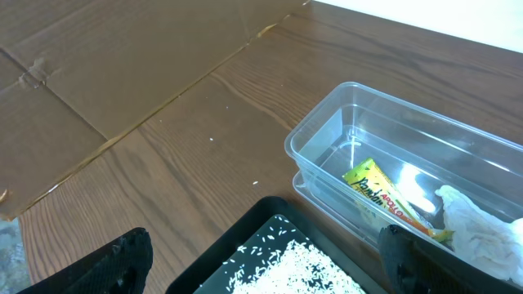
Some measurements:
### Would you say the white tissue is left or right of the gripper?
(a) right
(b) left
a

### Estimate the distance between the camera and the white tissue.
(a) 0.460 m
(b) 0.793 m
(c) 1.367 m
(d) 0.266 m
d

